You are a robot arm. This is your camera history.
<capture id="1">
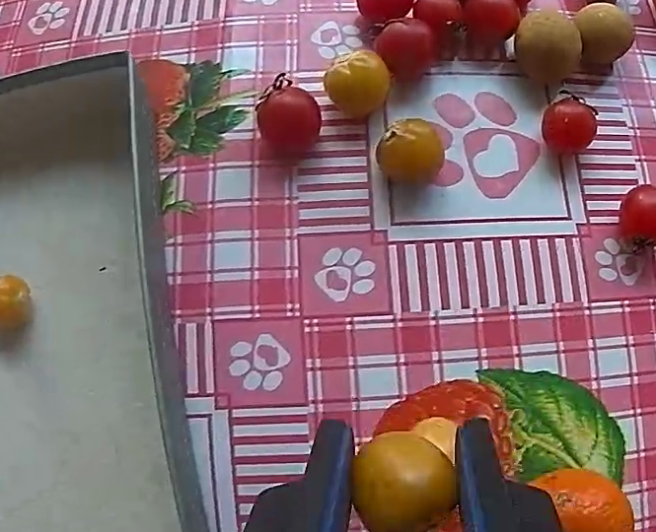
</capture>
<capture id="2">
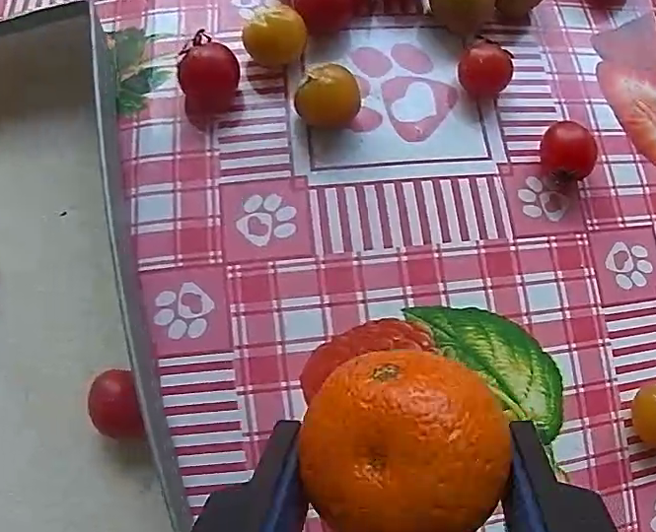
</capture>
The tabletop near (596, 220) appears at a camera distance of 21 cm.
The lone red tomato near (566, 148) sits 20 cm from the camera.
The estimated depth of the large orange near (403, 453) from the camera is 10 cm.
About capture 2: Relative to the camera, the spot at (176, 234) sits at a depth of 20 cm.
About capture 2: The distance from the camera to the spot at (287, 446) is 11 cm.
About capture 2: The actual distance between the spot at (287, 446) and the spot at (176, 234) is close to 11 cm.
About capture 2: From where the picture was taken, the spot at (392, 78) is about 22 cm away.
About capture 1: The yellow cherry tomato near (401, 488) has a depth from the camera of 11 cm.
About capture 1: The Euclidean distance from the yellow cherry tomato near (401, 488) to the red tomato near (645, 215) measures 14 cm.
